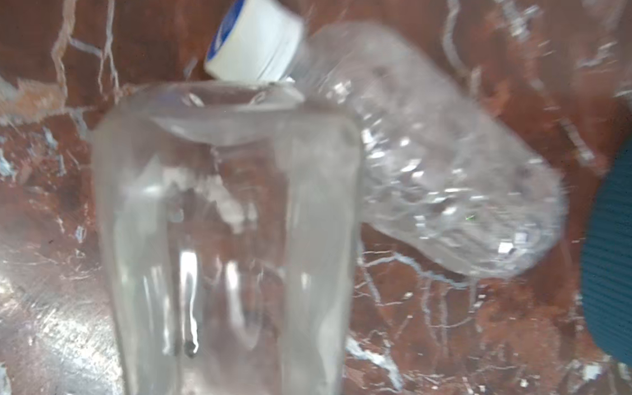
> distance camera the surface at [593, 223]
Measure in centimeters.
30.7 cm
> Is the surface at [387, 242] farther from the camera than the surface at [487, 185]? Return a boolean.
true
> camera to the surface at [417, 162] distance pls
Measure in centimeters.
14.0 cm
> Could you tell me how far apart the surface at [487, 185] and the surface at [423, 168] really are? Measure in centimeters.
3.2 cm
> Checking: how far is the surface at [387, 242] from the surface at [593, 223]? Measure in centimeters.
17.2 cm
